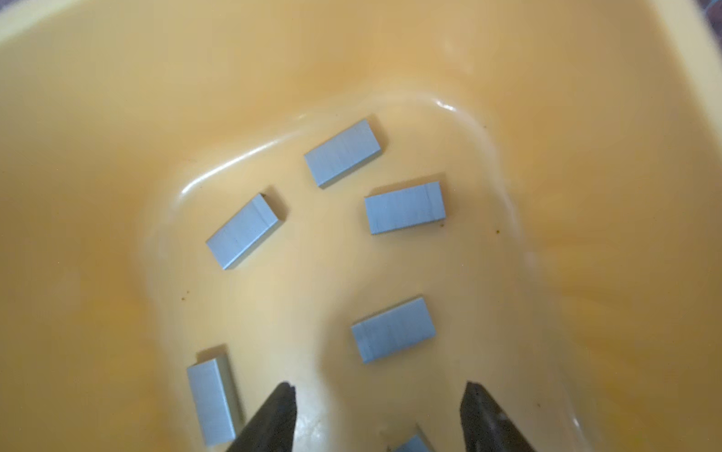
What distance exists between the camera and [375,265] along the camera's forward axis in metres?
0.111

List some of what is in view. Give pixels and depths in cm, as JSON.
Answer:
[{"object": "staples", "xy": [394, 329], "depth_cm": 10.5}]

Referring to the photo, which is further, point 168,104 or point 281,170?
point 281,170

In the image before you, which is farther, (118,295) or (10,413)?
(118,295)

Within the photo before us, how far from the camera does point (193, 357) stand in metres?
0.121

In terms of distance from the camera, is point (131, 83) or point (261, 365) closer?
point (131, 83)

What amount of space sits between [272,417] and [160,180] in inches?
3.48

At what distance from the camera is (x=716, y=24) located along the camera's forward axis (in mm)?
100

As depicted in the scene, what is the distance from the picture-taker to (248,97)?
0.099 meters

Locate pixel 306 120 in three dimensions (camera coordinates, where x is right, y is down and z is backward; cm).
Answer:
(-2.0, -3.8, -11.8)

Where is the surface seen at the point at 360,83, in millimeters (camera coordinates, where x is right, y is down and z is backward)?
(0, -47, -109)

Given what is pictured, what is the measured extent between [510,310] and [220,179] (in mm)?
116

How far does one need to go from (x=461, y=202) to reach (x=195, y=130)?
0.093 metres

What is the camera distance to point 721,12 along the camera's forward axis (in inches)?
3.94

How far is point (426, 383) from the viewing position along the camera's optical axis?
10.6cm

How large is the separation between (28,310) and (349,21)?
0.115m

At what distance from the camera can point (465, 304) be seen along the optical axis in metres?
0.105

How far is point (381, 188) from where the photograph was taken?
4.41 inches
